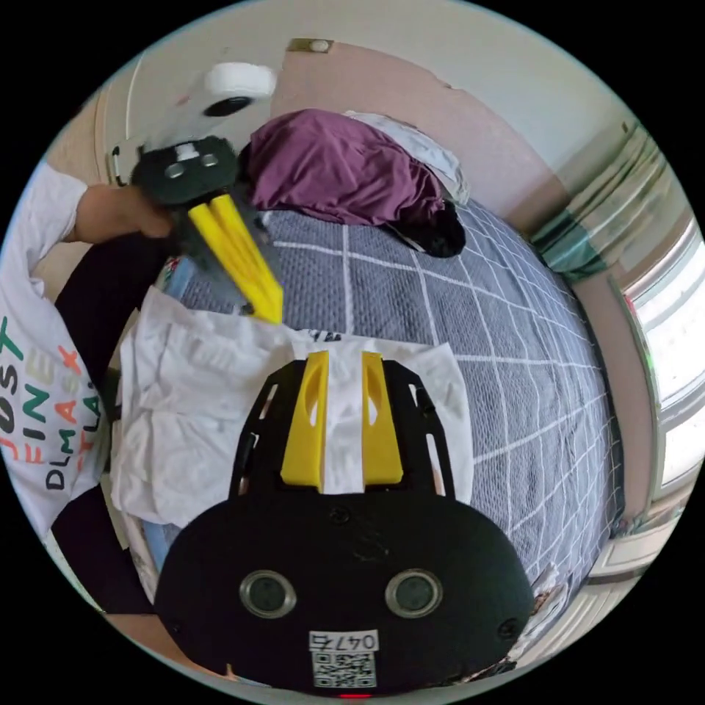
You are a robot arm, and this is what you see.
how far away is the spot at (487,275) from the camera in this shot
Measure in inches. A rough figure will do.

Approximately 19 in

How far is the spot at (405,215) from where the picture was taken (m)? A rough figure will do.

Approximately 0.41 m

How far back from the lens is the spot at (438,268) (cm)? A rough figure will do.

Approximately 41 cm

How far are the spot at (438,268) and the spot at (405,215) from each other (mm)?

Approximately 154 mm

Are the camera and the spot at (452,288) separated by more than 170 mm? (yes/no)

Yes

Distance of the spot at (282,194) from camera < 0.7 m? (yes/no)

Yes

